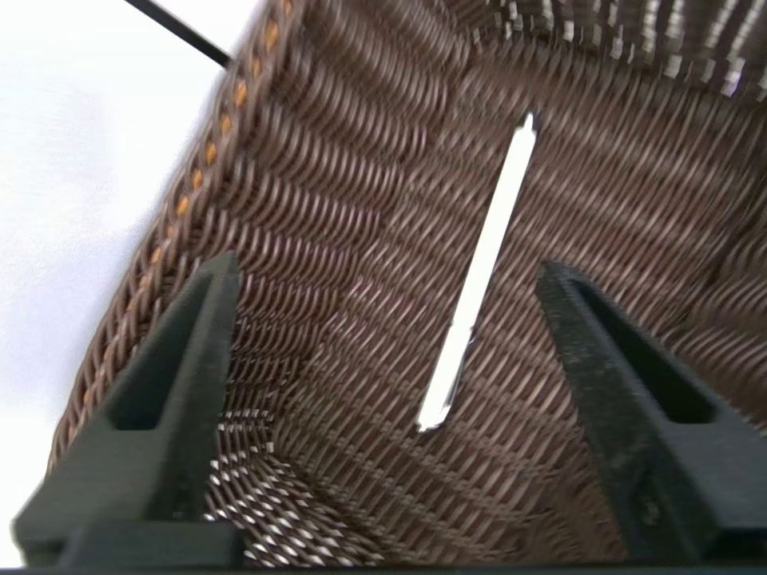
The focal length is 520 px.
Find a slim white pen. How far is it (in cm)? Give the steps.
Position in the image: (478, 271)
Edge pixels: (427, 431), (534, 117)
Size in the image = √((534 − 427)² + (431 − 117)²) = 332 px
Physical size ≈ 14.6 cm
Distance from the camera = focal length × physical size / size in the image = 520 × 14.6 / 332 = 22.9 cm
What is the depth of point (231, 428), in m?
0.25
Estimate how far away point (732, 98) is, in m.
0.18
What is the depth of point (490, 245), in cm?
21.8
